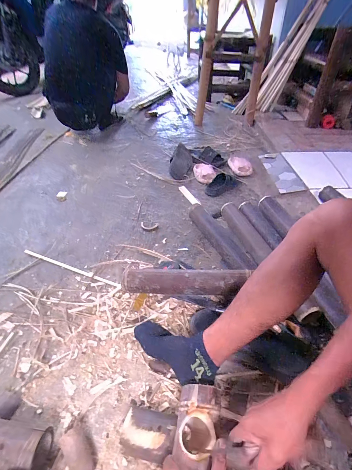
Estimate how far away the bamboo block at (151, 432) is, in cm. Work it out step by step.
Endpoints: (120, 428), (173, 441)
True size ≈ 10.7 cm
Size in pixels = sqrt((173 - 120)^2 + (441 - 428)^2) = 55 px
Focal length ≈ 250 px
Depth = focal length * true size / size in pixels = 250 * 10.7 / 55 = 48.6 cm
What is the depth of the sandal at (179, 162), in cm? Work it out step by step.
Endpoints: (181, 143), (181, 180)
True size ≈ 19.2 cm
Size in pixels = 180 - 143 = 37 px
Depth = focal length * true size / size in pixels = 250 * 19.2 / 37 = 129.7 cm
